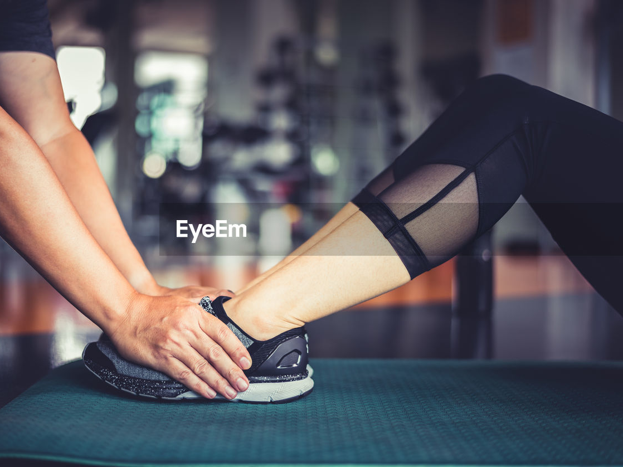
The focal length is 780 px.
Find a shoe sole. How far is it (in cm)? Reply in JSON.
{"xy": [244, 396], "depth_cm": 90.4}
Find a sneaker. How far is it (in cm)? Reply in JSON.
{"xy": [263, 375], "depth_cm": 90.0}
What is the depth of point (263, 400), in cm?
90.6
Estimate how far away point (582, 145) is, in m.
0.87
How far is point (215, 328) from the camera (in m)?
0.87
